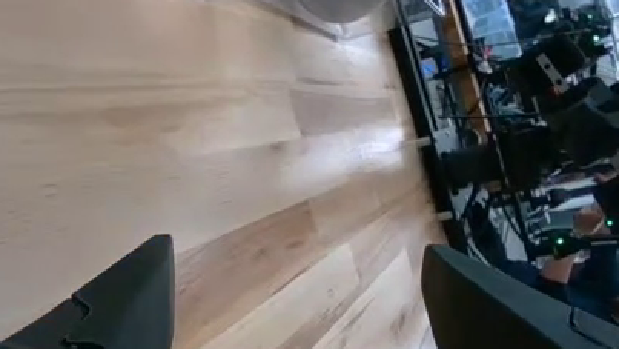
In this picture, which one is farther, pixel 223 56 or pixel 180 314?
pixel 223 56

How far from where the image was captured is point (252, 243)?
0.937ft

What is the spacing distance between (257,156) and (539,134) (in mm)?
466

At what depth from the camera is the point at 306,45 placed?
1.438ft

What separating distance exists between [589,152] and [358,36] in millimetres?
271

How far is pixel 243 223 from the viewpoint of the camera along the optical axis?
28.3 centimetres

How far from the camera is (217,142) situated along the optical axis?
28.1 cm

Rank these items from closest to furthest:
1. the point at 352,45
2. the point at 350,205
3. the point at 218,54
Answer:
the point at 218,54 < the point at 350,205 < the point at 352,45

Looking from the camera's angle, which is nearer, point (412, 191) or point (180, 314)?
point (180, 314)

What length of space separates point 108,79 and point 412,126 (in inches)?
21.64

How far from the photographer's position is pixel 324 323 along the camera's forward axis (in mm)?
335

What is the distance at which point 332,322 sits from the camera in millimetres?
347

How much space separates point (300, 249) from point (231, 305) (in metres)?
0.09

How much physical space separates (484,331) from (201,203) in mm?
190

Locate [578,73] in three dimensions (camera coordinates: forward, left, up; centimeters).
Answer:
(51.2, -26.8, 10.1)

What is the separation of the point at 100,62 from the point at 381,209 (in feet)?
1.11

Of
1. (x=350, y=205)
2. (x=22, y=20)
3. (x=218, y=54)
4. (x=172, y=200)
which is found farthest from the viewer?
(x=350, y=205)

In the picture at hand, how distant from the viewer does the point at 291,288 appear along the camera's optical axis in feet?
1.02

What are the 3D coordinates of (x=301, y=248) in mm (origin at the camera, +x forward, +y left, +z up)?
(336, 6, -50)

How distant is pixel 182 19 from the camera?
0.924 ft

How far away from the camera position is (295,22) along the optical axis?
43.1cm

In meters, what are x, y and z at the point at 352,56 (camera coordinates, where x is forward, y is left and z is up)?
(0.549, -0.046, 0.129)

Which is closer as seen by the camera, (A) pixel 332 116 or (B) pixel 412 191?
(A) pixel 332 116
